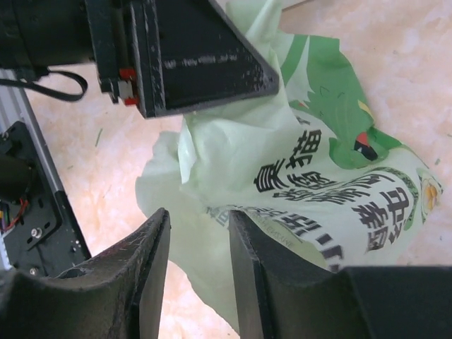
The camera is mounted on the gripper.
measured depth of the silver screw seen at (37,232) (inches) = 15.8
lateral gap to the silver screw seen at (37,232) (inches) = left: 8.8
